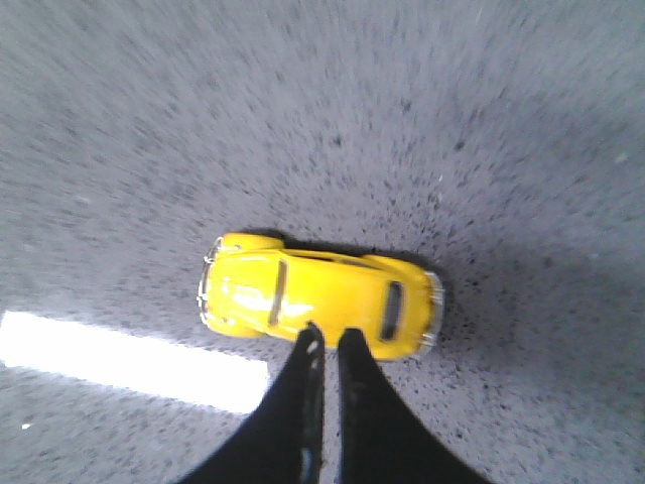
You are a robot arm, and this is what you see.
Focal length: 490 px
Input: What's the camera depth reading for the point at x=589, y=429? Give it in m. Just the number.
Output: 0.239
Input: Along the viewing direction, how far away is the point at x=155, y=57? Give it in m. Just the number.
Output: 0.261
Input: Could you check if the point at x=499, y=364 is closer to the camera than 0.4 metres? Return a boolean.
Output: True
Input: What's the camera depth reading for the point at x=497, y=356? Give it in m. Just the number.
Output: 0.243
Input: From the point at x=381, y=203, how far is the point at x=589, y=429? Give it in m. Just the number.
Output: 0.147
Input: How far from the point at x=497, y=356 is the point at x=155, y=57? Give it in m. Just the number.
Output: 0.232
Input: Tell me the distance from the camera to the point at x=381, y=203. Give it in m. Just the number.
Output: 0.253
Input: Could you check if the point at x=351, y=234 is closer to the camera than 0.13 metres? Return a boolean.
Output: False
